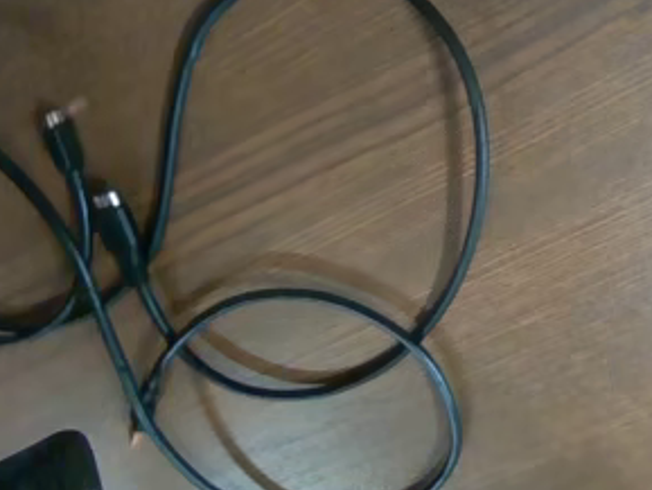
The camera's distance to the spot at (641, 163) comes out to 0.295 m.
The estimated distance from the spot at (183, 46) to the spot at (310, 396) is 0.175 m.
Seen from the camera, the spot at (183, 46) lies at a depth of 0.323 m.
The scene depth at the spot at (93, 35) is 0.330 m.
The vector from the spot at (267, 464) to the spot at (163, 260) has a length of 0.122 m.
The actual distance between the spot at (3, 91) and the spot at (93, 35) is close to 0.052 m.
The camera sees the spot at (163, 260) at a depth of 0.365 m.
